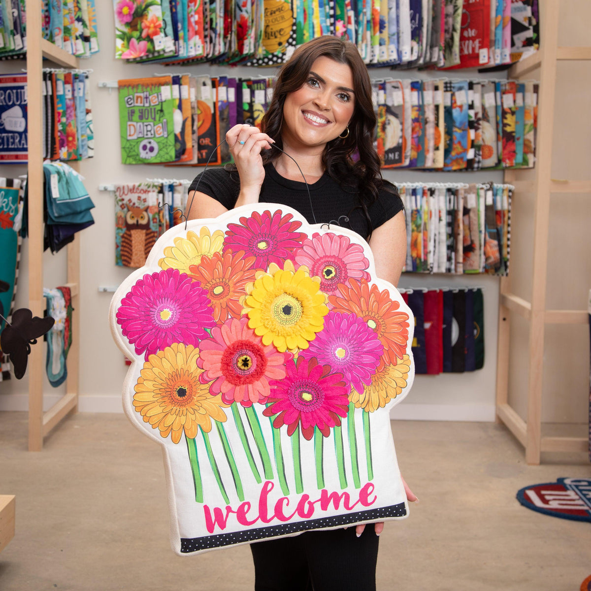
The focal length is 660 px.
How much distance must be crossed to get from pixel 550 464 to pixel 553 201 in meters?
1.42

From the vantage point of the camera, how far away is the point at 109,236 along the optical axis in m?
3.88

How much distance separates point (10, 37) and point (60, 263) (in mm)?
1262

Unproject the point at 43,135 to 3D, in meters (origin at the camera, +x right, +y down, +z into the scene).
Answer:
(-1.22, -0.78, 3.22)

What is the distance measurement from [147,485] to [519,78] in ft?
9.57

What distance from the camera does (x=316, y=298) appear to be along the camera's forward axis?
122 cm

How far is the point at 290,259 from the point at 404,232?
0.34m

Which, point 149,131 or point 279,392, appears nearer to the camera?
point 279,392

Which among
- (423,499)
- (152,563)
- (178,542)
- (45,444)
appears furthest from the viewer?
(45,444)

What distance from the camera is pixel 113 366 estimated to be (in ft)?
13.0

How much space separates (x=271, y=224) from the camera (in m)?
1.22

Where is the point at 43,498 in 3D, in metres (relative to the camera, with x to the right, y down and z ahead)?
(-1.04, 0.84, 2.75)

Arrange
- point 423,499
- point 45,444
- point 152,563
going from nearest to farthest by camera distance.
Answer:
1. point 152,563
2. point 423,499
3. point 45,444

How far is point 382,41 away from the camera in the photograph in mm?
3369

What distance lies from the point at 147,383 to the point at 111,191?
2.89 metres

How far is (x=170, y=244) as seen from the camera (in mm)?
1181

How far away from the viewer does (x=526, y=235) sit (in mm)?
3766

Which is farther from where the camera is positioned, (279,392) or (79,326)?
(79,326)

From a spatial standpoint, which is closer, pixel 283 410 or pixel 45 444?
pixel 283 410

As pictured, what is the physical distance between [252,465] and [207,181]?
608 millimetres

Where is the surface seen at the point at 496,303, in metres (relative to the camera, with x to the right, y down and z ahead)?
(1.19, 0.05, 3.93)

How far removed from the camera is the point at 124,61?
3.78 metres

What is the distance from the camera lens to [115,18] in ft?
11.1
